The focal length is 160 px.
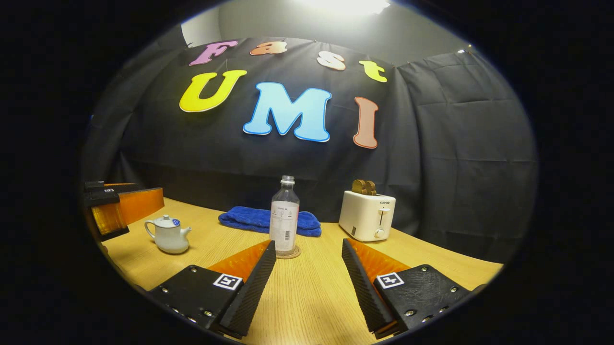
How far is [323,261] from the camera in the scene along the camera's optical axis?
286 mm

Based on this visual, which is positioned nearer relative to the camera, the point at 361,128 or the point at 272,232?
the point at 272,232

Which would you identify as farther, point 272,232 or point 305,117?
point 305,117

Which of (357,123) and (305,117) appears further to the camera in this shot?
(357,123)

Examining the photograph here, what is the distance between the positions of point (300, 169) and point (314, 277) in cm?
44.9

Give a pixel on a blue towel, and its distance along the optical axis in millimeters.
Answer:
[249,218], 437 millimeters

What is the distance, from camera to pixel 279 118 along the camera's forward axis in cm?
57.6

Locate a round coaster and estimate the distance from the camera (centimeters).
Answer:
(293, 254), 30.4 centimeters

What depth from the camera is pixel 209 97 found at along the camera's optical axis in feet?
1.635

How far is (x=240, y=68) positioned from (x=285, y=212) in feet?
2.732

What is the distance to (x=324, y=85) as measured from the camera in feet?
2.121

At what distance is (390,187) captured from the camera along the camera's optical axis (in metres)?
0.689

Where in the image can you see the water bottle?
(284,215)

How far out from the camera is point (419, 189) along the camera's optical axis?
0.623m

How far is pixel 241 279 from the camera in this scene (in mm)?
64

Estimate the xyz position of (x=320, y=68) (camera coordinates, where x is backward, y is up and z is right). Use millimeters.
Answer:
(-653, 686, 63)

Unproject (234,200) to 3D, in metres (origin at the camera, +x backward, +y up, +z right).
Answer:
(-0.548, -0.106, -0.296)

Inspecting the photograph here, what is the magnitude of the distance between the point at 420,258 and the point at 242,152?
700mm

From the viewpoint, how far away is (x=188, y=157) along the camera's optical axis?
1.622 feet

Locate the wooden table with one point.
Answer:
[307,296]

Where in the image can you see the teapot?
(169,235)

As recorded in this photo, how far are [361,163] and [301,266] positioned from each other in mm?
563

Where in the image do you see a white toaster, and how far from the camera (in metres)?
[366,215], 0.405 metres
